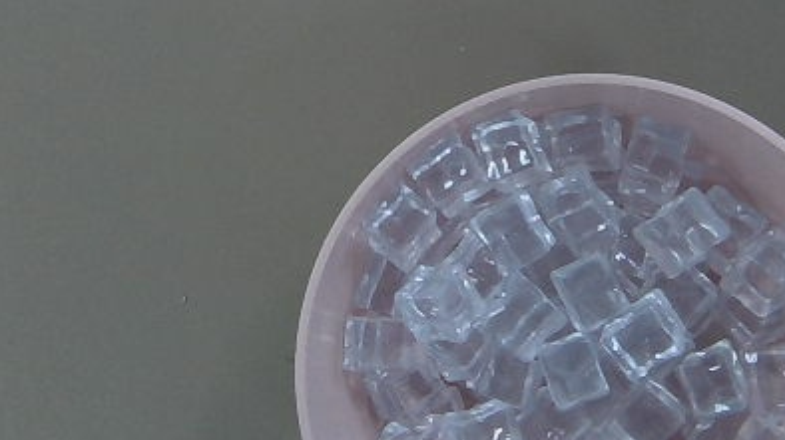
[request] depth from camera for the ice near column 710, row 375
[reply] 34.0 cm
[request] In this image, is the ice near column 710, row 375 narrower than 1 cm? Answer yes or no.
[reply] no
